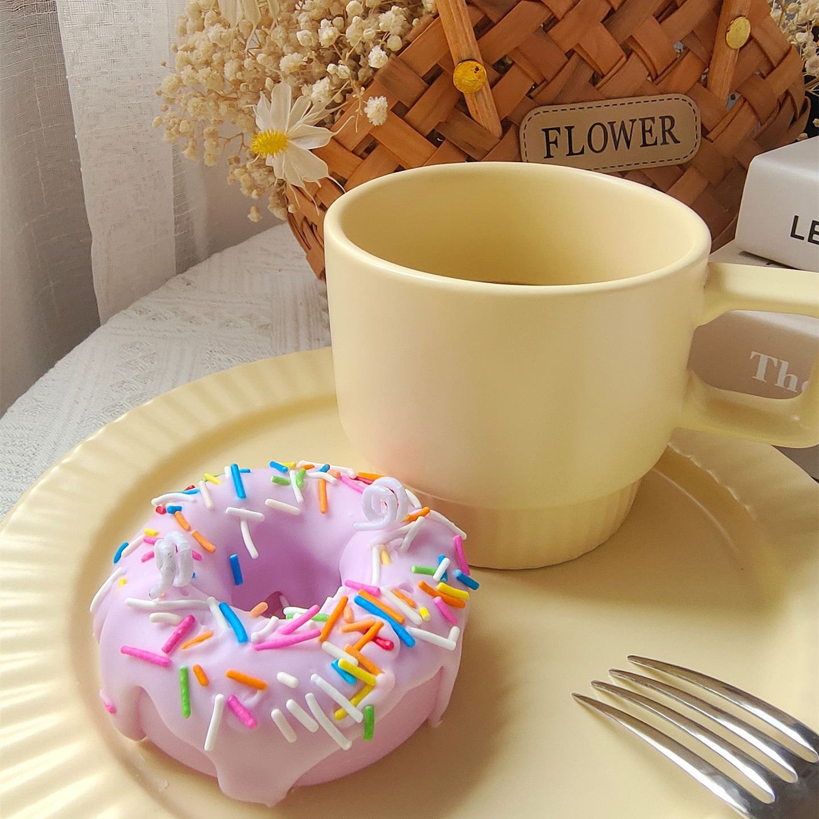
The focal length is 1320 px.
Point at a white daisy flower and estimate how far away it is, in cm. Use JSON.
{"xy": [290, 136], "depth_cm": 36.0}
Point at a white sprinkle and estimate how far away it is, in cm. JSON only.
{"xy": [164, 604], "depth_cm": 27.1}
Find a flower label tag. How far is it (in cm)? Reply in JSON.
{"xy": [613, 133], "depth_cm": 38.4}
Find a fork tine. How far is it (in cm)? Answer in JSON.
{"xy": [718, 718], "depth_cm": 27.4}
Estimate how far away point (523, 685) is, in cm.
29.2
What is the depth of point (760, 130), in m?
0.420
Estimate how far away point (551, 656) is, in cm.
29.9
